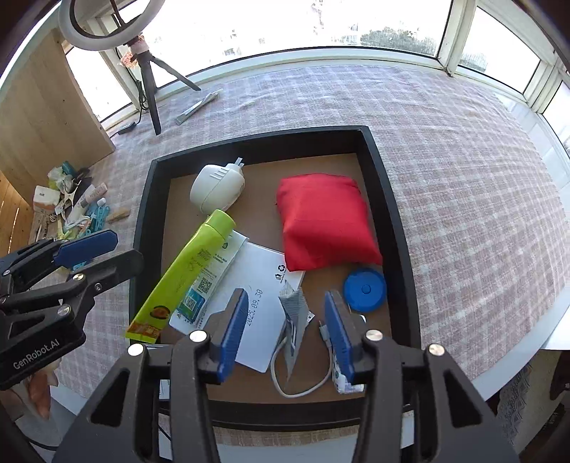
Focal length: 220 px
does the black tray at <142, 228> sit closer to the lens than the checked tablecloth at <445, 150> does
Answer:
Yes
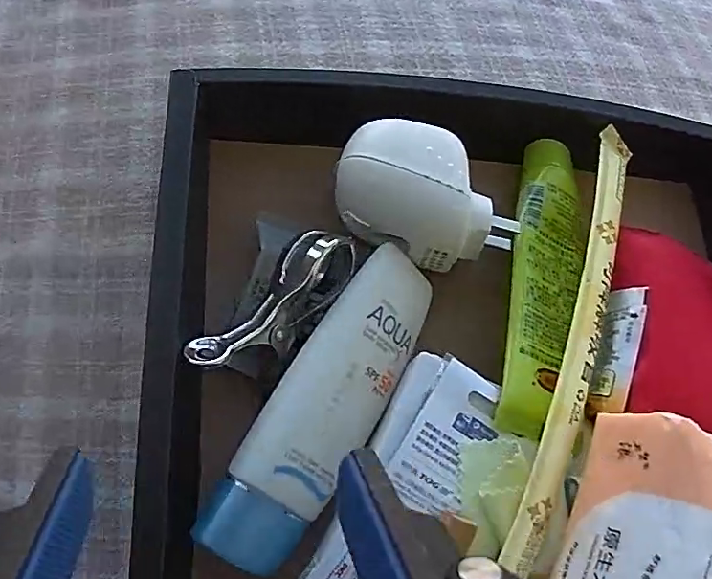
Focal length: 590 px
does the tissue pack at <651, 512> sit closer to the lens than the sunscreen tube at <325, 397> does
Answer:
Yes
